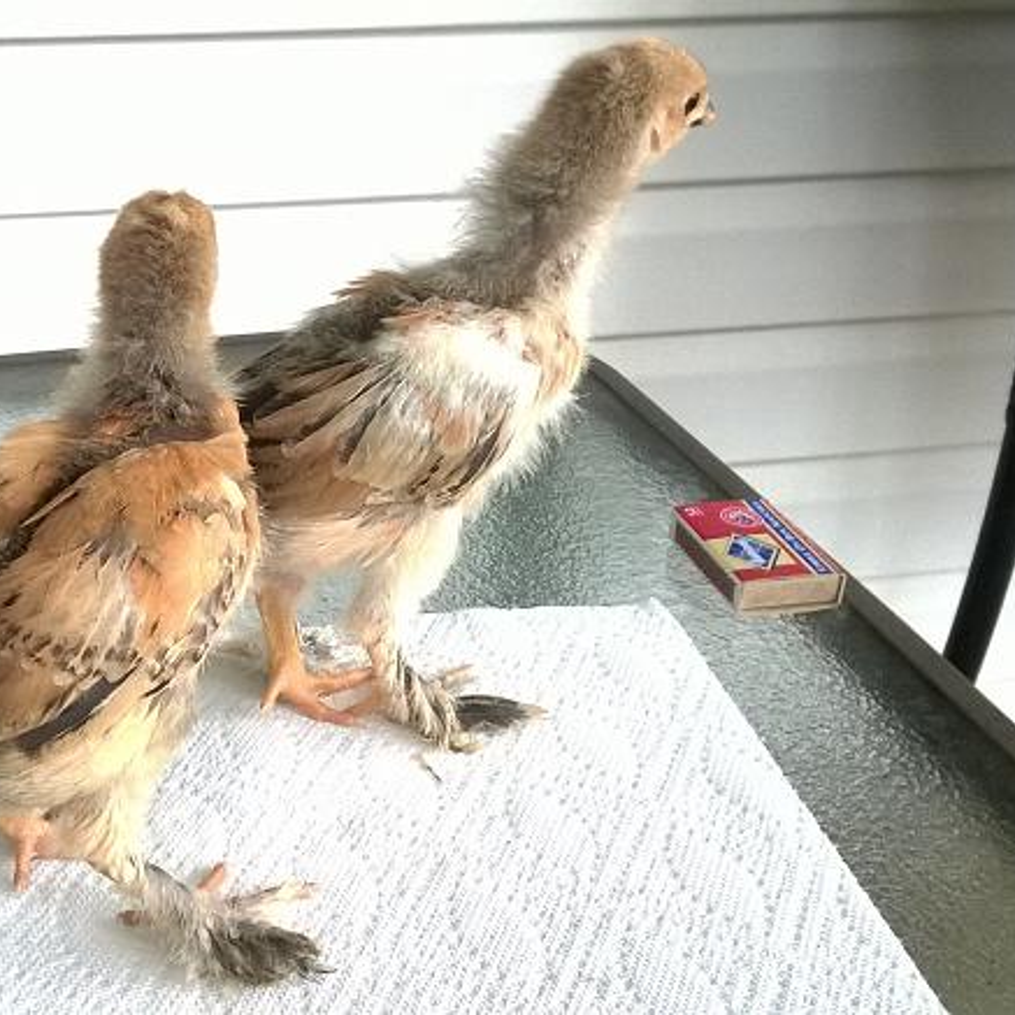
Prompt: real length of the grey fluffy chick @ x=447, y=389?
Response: 0.207 m.

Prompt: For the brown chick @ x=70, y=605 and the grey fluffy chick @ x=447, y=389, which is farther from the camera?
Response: The grey fluffy chick.

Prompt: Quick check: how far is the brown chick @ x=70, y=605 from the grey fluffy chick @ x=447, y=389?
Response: 0.127 m.

